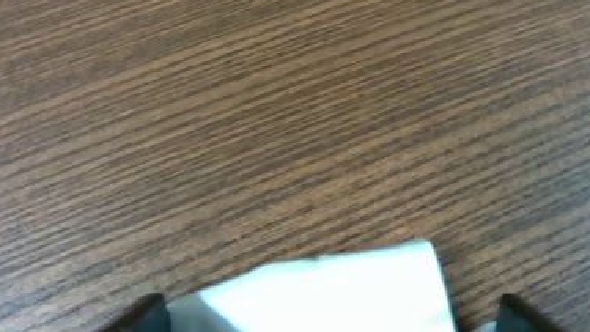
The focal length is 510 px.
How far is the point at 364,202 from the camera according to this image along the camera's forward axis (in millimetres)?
113

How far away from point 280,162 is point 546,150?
0.200 feet

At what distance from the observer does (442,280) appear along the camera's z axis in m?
0.098

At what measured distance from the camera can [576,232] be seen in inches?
4.20

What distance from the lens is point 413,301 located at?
97mm

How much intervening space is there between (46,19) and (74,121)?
3.1 centimetres

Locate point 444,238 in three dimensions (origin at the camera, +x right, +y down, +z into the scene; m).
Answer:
(0.032, 0.016, 0.109)

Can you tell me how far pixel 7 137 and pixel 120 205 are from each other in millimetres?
33

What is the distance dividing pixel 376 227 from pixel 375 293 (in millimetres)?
17

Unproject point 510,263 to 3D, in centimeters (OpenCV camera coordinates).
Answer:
(4.6, 2.1, 10.6)

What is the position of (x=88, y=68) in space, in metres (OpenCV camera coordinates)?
(-0.050, -0.024, 0.128)

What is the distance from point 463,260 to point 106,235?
0.077 m

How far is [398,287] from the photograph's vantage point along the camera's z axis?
0.320 ft

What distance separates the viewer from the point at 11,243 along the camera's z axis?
0.381 feet

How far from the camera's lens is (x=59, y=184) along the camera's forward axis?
11.9cm

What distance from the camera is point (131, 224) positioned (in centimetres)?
11.5

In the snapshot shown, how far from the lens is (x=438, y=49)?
12.3 cm

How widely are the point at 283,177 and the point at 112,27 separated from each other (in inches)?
2.36
